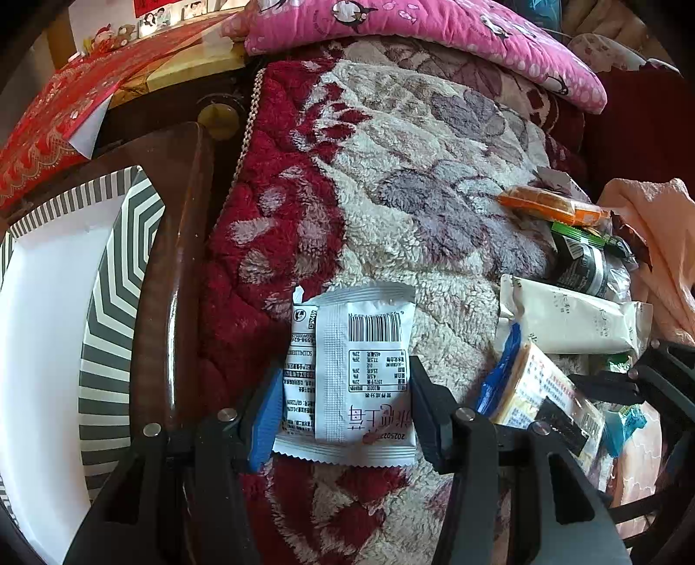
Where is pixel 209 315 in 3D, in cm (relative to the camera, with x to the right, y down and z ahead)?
(-7.8, 1.3, 13.7)

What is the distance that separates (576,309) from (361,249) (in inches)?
5.68

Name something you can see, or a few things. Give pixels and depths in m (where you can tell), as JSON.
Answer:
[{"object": "red-and-cream floral fleece blanket", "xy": [391, 183], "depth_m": 0.169}, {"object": "striped white box", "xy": [47, 330]}, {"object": "white snack sachet", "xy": [347, 373], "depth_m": 0.102}, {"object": "pink penguin-print cushion", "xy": [434, 31]}, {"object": "dark wooden stand", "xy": [173, 243], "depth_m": 0.131}]

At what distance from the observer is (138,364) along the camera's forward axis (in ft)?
0.328

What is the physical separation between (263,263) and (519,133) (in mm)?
356

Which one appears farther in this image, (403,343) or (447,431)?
(403,343)

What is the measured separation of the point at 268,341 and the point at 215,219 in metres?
0.099

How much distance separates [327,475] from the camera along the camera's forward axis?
0.346 ft

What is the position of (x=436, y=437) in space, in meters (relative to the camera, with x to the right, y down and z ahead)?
(0.027, 0.044, 0.069)

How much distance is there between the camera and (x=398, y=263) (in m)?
0.138

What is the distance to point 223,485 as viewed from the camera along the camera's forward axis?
1.83 inches

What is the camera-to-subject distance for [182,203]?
140 millimetres

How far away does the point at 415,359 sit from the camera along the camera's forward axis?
0.112 meters

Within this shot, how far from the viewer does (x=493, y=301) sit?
0.141 metres

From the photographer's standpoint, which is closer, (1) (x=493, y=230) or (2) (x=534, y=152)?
(1) (x=493, y=230)

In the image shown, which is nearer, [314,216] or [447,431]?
[447,431]

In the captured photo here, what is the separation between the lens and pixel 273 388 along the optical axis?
0.306 feet
